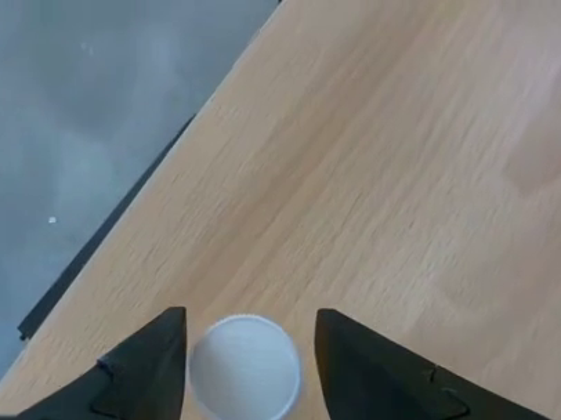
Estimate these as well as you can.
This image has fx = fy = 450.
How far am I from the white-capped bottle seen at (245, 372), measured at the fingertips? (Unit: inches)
0.5
